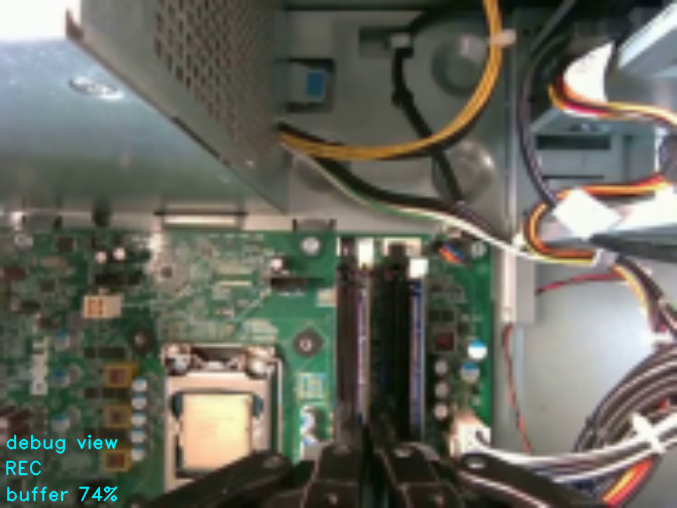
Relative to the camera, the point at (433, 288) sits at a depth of 183 millimeters.
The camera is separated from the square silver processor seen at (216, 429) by 179 millimeters.
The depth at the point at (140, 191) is 139 millimeters.
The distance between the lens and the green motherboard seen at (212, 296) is 186 millimeters.
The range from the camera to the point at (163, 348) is 182 millimeters.
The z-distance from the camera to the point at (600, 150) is 188 millimeters.
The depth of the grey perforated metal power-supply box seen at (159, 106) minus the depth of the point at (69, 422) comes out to -117 millimeters.
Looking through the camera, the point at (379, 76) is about 197 millimeters away.
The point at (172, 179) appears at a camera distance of 120 millimeters.
